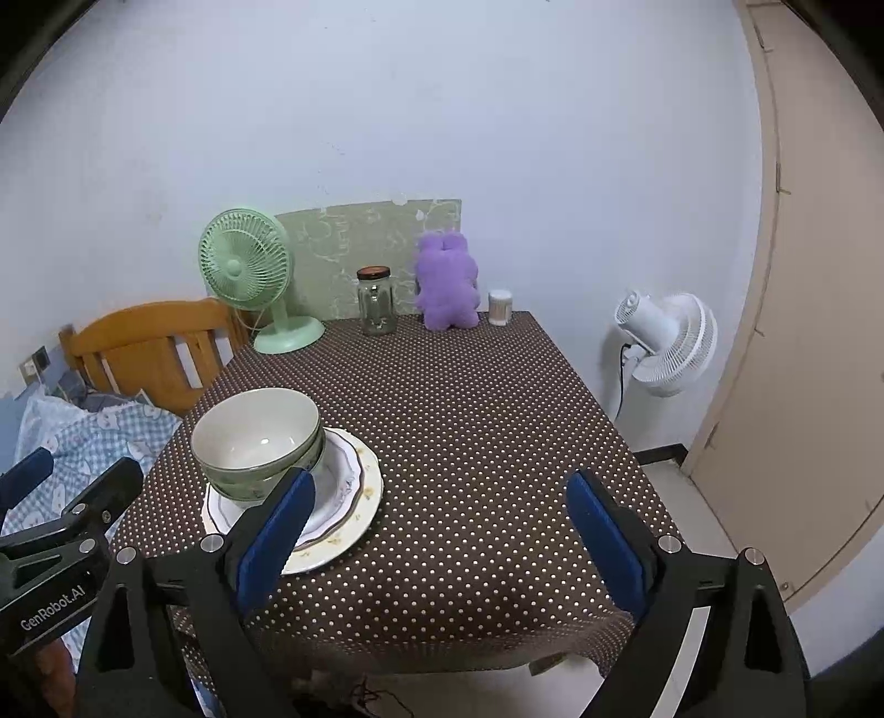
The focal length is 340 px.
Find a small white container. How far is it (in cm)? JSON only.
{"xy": [498, 297], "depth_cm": 72.8}
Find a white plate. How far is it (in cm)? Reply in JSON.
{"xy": [345, 534], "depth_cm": 27.6}
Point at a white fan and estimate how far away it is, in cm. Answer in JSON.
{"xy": [673, 330], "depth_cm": 69.0}
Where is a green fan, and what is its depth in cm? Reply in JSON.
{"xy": [247, 263], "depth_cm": 52.7}
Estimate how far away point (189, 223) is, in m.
0.637
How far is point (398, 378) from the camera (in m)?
0.581
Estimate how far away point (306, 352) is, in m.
0.673
